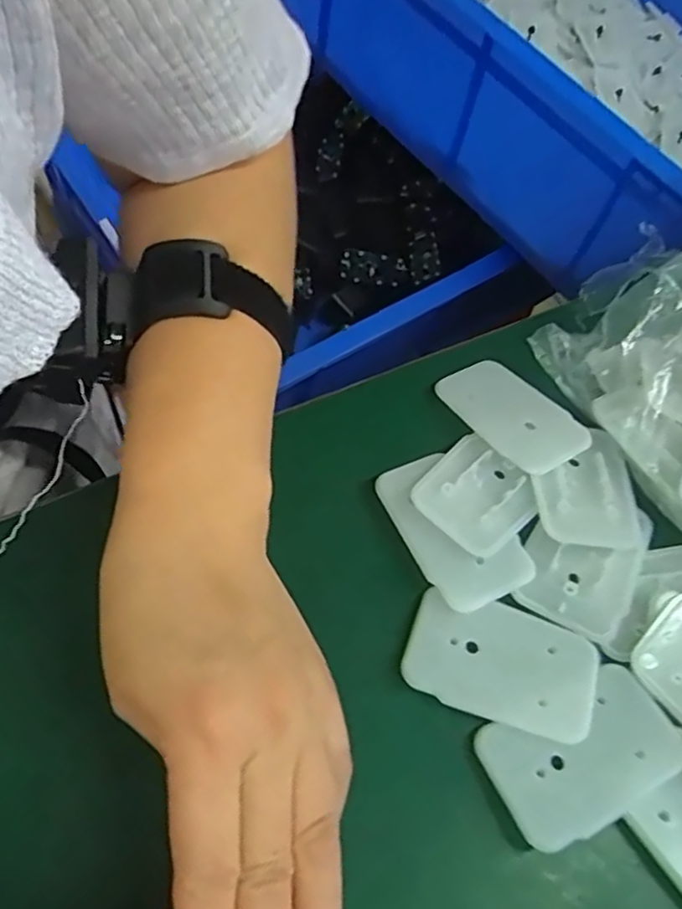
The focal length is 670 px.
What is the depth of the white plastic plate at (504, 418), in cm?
30.6
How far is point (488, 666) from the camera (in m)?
0.24
